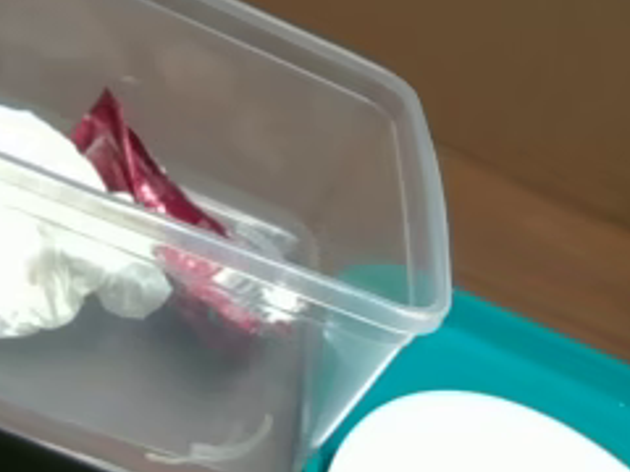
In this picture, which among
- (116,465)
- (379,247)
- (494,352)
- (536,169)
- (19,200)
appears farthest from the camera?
(536,169)

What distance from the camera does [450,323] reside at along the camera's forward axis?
44.1 cm

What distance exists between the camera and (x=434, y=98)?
613 millimetres

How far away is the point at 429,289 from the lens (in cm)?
25.9

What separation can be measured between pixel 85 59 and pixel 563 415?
0.287 metres

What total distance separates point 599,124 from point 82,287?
1.525 feet

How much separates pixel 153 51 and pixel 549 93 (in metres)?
0.327

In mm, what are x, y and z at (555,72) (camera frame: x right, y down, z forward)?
(171, -117, 596)

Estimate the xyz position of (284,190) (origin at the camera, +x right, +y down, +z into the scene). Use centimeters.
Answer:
(-1.5, -2.3, 42.6)

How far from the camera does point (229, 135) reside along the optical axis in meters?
0.410

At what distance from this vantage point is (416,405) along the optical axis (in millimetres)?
346

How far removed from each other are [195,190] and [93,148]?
0.231 feet

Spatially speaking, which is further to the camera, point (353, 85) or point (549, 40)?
point (549, 40)

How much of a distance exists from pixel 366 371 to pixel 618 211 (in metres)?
0.458

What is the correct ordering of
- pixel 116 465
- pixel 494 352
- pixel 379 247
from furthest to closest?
pixel 494 352, pixel 379 247, pixel 116 465

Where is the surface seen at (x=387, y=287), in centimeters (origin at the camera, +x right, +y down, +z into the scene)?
(2.5, 1.7, 29.4)

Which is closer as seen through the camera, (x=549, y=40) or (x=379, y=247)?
(x=379, y=247)

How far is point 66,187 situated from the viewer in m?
0.220

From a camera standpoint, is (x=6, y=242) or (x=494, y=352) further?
(x=494, y=352)

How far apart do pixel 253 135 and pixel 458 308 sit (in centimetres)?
13.8

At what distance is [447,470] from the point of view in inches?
13.57

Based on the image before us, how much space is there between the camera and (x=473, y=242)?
0.539 m

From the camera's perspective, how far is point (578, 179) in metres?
0.645
